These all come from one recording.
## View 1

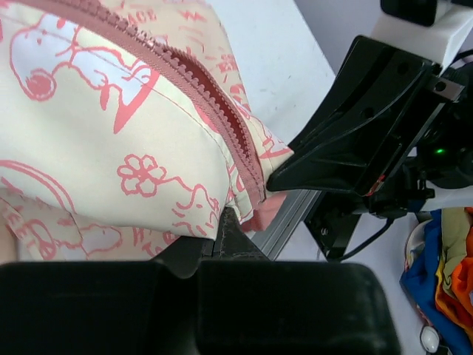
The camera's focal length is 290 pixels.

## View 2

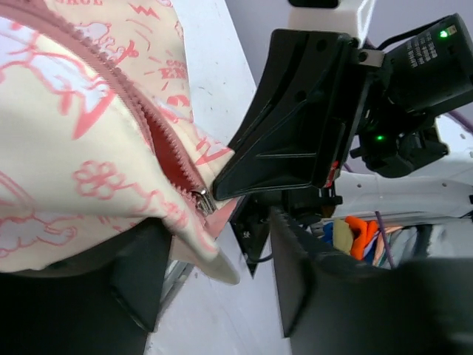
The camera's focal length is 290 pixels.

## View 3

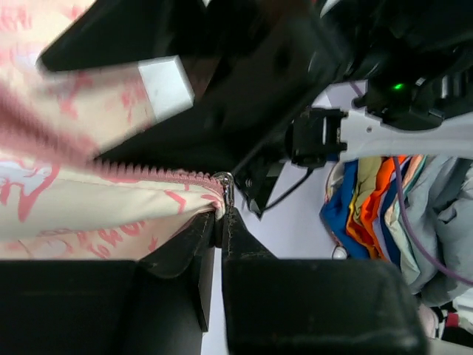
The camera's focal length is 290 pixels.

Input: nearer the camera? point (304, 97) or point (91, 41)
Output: point (304, 97)
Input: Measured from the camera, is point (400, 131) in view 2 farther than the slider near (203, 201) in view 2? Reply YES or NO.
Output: YES
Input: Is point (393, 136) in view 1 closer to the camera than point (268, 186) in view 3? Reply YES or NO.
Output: YES
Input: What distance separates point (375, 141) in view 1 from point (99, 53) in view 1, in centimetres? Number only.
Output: 17.3
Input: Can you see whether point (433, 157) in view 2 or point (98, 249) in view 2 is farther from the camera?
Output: point (433, 157) in view 2
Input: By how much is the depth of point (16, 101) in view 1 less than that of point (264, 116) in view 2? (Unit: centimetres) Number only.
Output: 8.0
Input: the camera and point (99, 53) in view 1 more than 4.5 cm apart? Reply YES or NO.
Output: YES
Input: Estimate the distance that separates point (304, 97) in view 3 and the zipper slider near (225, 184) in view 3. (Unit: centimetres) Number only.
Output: 6.5
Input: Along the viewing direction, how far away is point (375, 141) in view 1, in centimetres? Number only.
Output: 19.8
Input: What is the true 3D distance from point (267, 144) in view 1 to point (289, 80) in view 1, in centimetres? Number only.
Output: 37.4
